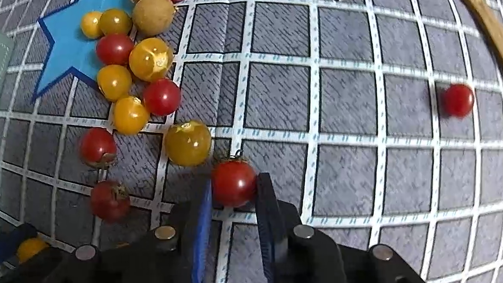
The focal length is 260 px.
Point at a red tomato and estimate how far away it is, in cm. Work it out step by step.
Pixel: (234, 183)
Endpoints: (233, 157), (233, 207)
Apparent span = 207 - 157 = 50 px
True span ≈ 2.4 cm
Distance from the camera = focal length × true span / apparent span = 260 × 2.4 / 50 = 12.5 cm
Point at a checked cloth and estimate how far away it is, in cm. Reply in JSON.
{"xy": [324, 81], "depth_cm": 13.9}
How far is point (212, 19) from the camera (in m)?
0.158
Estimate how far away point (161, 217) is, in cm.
13.2
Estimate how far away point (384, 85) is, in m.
0.133
